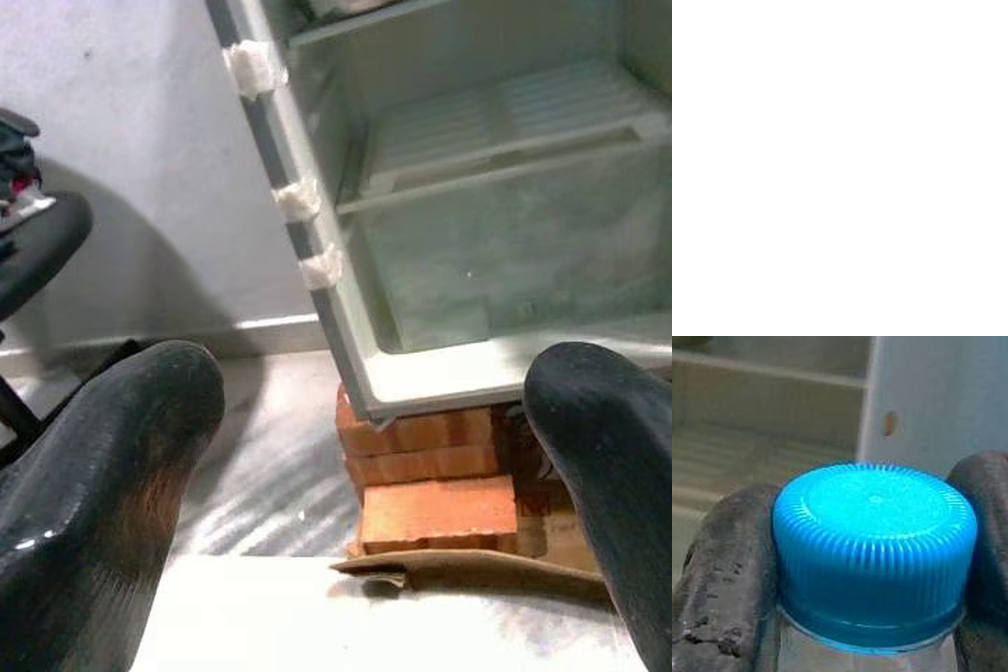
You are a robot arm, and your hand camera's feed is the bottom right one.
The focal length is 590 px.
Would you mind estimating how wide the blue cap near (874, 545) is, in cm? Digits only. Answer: 2.6
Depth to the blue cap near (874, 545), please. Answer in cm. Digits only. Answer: 7.2
